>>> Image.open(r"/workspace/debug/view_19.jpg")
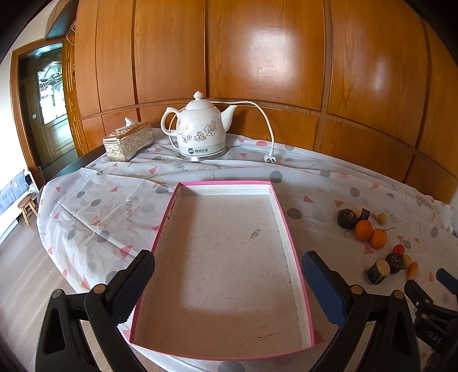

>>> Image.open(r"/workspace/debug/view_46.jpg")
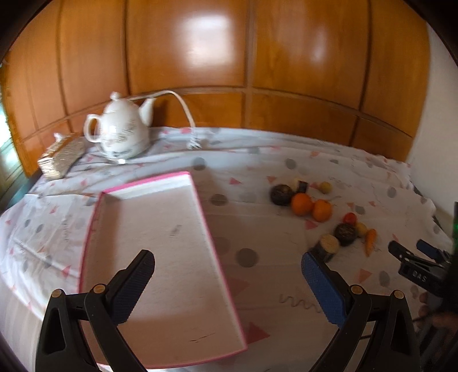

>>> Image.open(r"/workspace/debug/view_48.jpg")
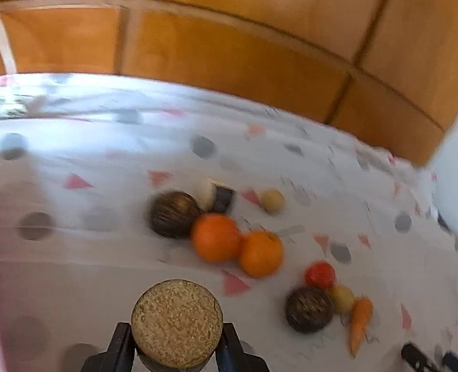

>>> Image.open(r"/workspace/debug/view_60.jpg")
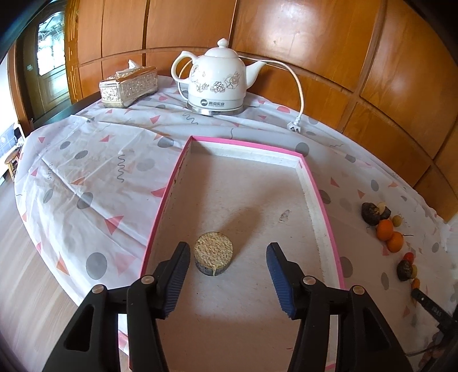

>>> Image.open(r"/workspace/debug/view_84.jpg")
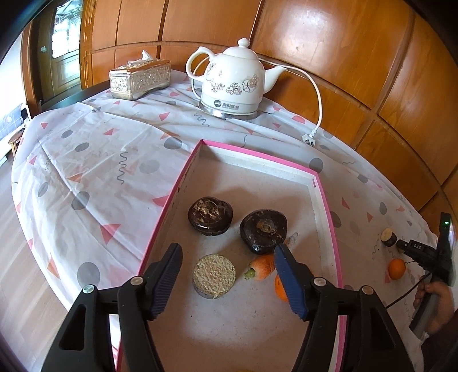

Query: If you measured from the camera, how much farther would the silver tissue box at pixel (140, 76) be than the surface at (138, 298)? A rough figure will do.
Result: 11 inches farther.
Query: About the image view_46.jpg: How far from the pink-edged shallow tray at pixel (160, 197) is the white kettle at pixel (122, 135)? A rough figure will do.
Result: Just about 9 inches.
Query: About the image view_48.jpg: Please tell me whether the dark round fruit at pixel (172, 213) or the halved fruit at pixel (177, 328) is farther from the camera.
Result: The dark round fruit.
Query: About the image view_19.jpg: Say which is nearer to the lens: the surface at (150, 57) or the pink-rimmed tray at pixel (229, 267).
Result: It's the pink-rimmed tray at pixel (229, 267).
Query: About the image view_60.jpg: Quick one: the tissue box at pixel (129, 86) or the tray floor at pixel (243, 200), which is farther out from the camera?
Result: The more distant is the tissue box.
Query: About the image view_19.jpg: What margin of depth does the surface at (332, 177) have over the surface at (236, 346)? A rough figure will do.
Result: Estimated 10 inches.
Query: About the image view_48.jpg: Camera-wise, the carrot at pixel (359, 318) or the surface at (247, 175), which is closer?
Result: The closer one is the carrot at pixel (359, 318).
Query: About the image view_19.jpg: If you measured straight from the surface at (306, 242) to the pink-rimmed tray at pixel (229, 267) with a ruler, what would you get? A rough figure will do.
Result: Roughly 5 inches in a straight line.
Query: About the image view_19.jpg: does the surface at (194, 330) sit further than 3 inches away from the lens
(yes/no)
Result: yes
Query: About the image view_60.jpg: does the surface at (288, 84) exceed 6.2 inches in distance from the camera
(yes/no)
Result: yes
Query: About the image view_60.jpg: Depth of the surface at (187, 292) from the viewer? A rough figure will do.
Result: I'd say 6 inches.
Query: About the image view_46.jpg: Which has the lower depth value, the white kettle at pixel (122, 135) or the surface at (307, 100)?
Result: That's the white kettle at pixel (122, 135).
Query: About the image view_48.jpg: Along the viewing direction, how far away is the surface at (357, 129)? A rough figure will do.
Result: It's about 22 inches away.
